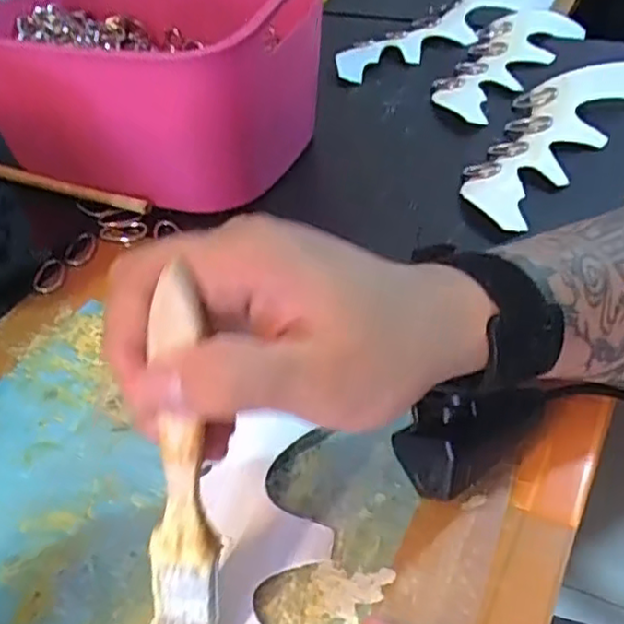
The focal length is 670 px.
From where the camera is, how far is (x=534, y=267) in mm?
268

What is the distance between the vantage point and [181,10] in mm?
576

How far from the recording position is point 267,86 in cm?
43.0

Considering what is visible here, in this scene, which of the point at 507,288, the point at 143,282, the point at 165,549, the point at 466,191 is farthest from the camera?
the point at 466,191

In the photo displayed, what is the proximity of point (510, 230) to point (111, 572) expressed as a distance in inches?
12.48

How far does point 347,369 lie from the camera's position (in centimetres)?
20.9

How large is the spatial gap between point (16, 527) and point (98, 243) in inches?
8.82

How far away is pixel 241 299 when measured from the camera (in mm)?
210

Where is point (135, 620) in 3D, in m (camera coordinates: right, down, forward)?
(-0.073, 0.129, 0.269)

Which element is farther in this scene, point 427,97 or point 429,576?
point 427,97

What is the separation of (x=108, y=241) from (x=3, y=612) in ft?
0.88

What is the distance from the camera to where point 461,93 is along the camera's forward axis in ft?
1.90

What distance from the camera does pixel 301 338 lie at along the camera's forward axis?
0.683 feet

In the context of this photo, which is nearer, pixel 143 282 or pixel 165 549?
pixel 143 282

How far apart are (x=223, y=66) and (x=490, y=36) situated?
390 mm

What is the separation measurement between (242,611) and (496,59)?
548 millimetres

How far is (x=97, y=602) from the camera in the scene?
0.909ft

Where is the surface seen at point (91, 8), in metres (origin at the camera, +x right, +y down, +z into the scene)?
(-0.197, -0.270, 0.608)

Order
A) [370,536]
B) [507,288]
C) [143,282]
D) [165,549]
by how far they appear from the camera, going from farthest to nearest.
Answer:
1. [370,536]
2. [507,288]
3. [165,549]
4. [143,282]

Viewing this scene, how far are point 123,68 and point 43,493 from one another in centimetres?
24.2

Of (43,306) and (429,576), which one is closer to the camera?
(429,576)

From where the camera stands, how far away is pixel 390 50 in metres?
0.68

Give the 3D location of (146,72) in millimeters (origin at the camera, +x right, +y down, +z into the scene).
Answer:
(-95, -137, 389)
